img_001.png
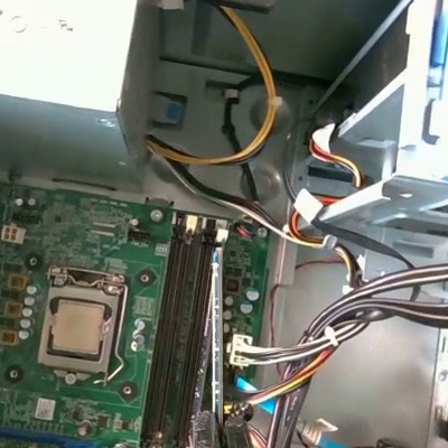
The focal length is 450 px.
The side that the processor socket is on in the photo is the left.
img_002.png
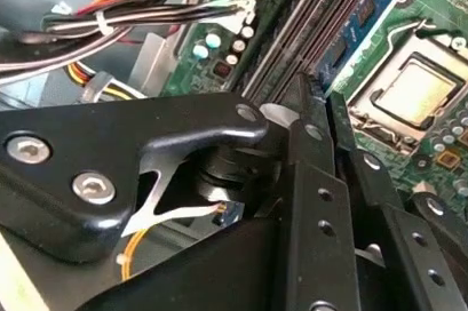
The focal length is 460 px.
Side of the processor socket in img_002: right.
